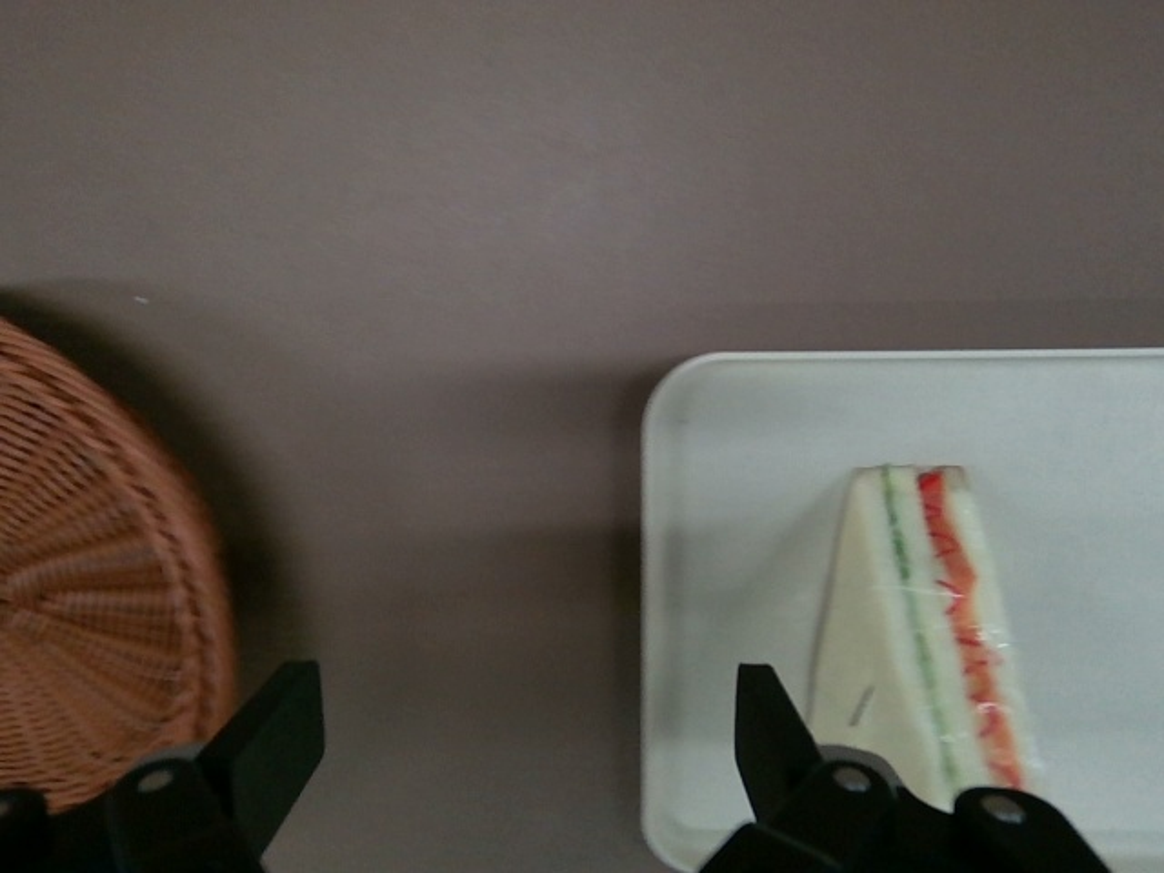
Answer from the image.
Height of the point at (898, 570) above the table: 1.6 inches.
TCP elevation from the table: 6.5 inches.
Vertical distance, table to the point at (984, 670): 2.8 inches.
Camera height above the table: 12.4 inches.
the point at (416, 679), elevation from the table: 0.0 inches.
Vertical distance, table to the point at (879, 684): 2.3 inches.
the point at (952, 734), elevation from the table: 3.4 inches.
